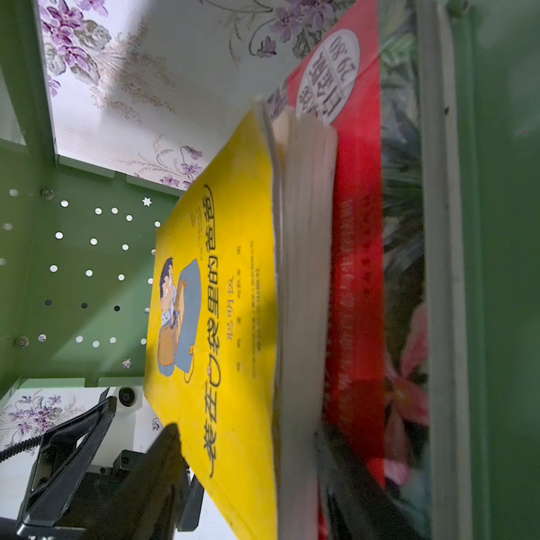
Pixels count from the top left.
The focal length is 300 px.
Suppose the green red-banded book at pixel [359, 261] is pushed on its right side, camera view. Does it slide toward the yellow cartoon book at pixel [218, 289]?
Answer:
Yes.
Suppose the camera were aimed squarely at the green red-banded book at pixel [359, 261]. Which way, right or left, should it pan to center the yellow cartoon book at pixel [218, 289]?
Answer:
Left.
